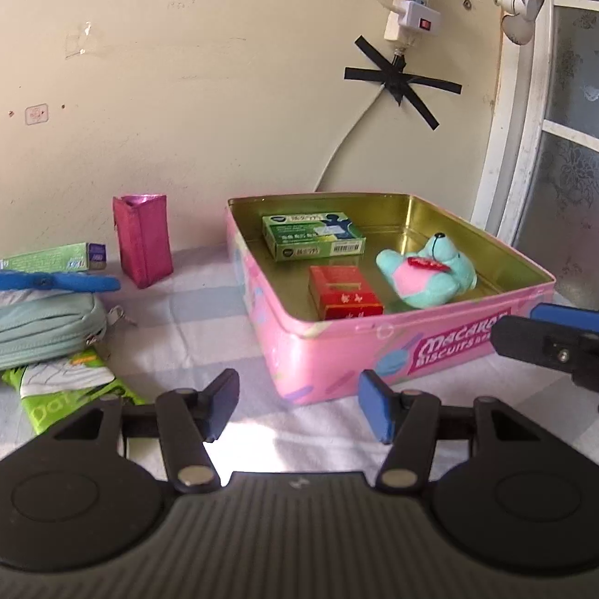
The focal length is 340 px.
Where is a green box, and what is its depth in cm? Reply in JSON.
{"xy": [312, 235], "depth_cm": 42.9}
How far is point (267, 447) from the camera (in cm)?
20.4
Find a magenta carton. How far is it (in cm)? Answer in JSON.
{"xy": [141, 240], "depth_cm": 33.5}
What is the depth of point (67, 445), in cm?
6.1
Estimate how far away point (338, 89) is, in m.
0.410
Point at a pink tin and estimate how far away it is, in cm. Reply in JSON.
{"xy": [398, 350], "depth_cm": 23.3}
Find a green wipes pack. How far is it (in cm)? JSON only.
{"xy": [62, 392], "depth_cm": 19.0}
